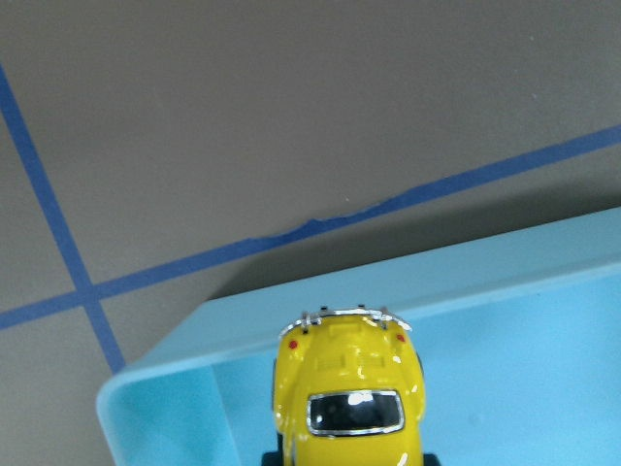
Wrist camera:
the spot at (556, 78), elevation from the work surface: 0 cm
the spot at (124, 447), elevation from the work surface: 10 cm
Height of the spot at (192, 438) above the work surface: 5 cm
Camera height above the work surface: 26 cm
